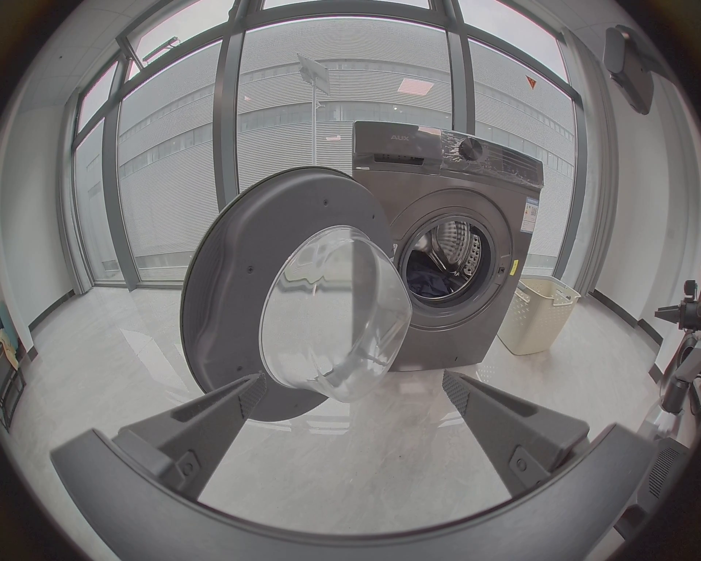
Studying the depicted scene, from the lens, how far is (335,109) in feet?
2.907

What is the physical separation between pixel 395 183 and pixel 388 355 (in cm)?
38.6

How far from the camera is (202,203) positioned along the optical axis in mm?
1094

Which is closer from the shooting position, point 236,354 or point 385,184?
point 236,354

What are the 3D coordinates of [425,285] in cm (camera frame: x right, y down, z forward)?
(28.9, 2.2, 69.5)

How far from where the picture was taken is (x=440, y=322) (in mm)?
608

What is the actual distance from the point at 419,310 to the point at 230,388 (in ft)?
1.929

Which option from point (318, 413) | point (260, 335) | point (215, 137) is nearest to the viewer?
point (260, 335)

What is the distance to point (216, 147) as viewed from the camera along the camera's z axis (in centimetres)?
83.9

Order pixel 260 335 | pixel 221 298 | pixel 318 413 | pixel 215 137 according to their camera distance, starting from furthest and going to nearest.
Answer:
pixel 215 137, pixel 318 413, pixel 260 335, pixel 221 298

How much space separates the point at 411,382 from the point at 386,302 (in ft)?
1.742

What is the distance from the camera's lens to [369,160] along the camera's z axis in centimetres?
40.1

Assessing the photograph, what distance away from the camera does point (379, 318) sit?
33.2cm

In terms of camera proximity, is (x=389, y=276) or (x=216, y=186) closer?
(x=389, y=276)

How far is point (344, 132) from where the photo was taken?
3.130ft

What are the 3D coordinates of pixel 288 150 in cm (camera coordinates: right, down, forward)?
(-37.9, -79.6, 99.4)

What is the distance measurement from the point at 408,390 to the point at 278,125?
1.543 m

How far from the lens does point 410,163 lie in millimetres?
402

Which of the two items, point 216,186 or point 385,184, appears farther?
point 216,186

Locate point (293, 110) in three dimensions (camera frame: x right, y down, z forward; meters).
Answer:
(-0.340, -1.024, 0.880)

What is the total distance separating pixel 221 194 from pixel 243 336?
118.3cm

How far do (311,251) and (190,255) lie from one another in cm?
164.4

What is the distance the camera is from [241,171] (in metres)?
1.036
